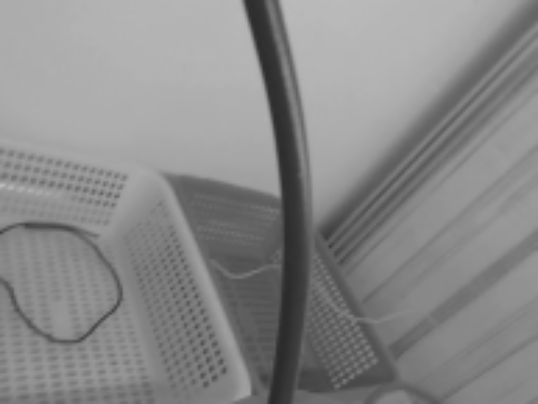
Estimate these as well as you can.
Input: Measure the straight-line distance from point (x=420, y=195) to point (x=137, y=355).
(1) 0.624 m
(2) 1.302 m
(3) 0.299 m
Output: (1)
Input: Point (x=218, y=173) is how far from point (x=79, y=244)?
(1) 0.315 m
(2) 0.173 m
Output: (1)
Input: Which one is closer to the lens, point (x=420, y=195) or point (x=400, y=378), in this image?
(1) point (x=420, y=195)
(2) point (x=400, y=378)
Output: (2)
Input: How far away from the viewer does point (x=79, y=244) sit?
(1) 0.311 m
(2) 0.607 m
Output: (2)
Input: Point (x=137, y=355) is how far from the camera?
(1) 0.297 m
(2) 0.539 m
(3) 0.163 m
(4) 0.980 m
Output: (2)
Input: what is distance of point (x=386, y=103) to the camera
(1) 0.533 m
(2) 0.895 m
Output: (2)
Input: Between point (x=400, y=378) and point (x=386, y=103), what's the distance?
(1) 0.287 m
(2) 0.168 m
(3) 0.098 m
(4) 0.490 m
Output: (4)
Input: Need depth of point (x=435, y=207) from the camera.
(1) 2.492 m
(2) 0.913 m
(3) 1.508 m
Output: (2)
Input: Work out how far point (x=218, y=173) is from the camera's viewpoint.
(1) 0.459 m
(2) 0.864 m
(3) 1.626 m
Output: (2)
